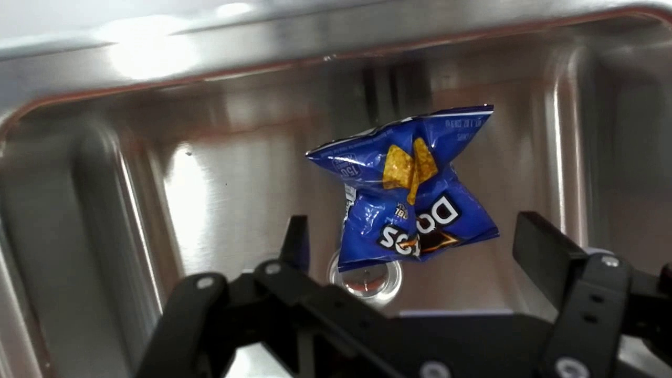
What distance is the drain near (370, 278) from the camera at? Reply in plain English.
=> From the lens, the drain near (370, 278) is about 13.6 inches away.
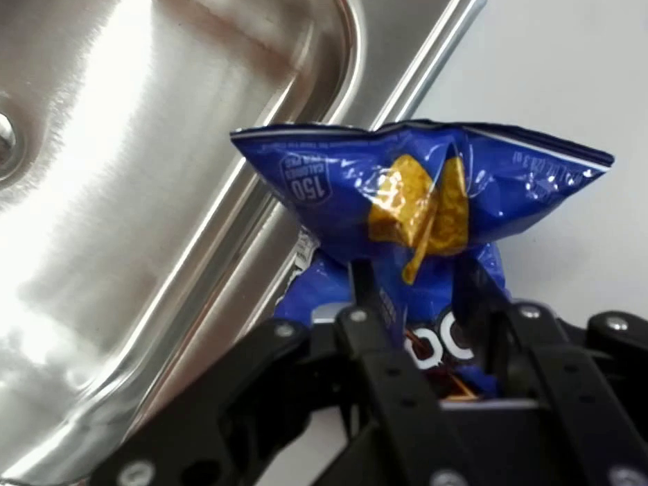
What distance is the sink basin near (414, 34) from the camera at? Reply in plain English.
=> From the lens, the sink basin near (414, 34) is about 9.2 inches away.
